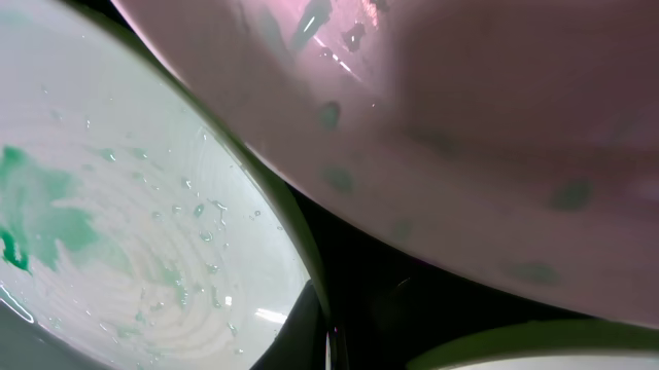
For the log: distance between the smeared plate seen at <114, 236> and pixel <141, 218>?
0.7 in
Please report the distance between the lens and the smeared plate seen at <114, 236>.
4.9 in
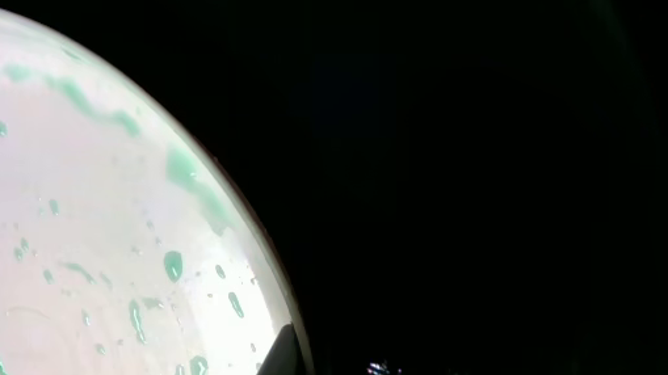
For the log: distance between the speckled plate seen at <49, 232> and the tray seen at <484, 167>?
4.3 in
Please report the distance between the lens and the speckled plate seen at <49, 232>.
4.3 in
